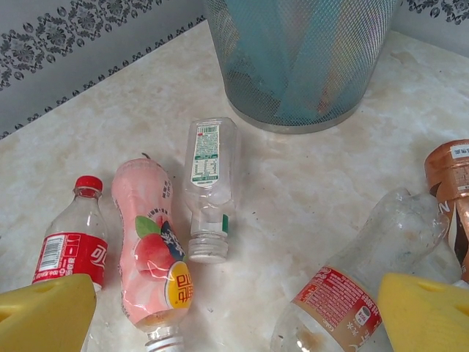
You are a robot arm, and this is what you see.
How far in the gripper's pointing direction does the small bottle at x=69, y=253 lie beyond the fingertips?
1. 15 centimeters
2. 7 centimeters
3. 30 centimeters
1

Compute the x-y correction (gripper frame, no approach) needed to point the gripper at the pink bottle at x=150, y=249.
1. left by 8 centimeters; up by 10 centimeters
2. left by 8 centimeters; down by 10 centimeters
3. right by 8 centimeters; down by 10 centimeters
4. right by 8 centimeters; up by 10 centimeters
2

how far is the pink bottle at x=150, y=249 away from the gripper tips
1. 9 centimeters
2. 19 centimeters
2

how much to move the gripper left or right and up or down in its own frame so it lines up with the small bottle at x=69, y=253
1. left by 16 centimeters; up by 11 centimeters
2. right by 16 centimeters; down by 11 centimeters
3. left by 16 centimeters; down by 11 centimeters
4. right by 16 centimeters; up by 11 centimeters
3

